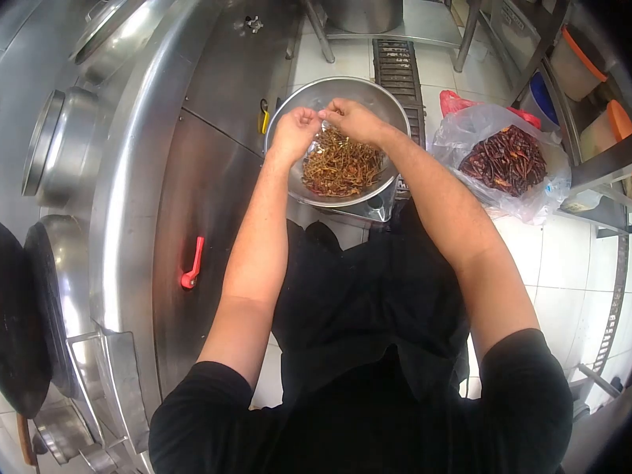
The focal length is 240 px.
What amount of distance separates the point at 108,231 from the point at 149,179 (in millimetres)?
90

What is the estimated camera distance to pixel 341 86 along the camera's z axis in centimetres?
50.6

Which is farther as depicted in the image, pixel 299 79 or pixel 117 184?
pixel 299 79

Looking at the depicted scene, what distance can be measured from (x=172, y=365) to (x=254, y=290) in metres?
0.22

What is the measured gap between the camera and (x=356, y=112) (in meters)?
0.39

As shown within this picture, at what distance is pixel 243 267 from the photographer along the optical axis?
0.36m

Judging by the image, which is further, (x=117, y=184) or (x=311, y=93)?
(x=311, y=93)

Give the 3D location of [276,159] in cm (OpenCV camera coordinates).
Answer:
(-6.7, -13.2, 39.8)

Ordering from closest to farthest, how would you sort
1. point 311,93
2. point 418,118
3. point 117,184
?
point 117,184
point 311,93
point 418,118

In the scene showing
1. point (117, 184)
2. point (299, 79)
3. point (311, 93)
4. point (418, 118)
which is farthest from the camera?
point (299, 79)

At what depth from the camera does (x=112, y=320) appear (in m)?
0.22

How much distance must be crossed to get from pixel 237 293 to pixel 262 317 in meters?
0.05

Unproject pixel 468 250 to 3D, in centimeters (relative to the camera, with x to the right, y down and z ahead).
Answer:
(20.5, 1.7, 27.8)

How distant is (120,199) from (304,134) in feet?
1.06

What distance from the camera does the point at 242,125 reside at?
0.54m

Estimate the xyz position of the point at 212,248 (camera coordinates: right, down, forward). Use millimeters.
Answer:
(-200, 22, 441)

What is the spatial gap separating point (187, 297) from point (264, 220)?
0.20 m

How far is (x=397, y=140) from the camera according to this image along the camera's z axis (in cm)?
35.4

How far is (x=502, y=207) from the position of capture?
392 mm

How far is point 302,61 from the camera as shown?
0.98 metres

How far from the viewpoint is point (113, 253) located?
0.734 feet

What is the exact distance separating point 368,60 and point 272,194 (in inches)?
38.96
